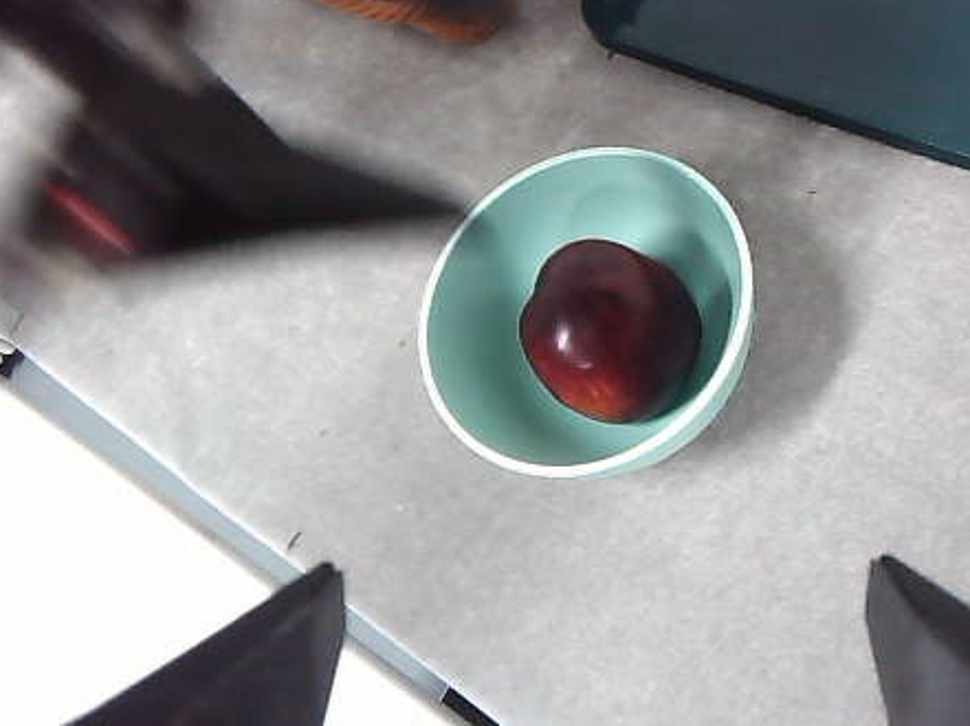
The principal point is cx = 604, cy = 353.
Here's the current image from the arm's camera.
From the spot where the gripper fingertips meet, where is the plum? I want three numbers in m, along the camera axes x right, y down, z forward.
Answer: 0.002, -0.038, 0.196
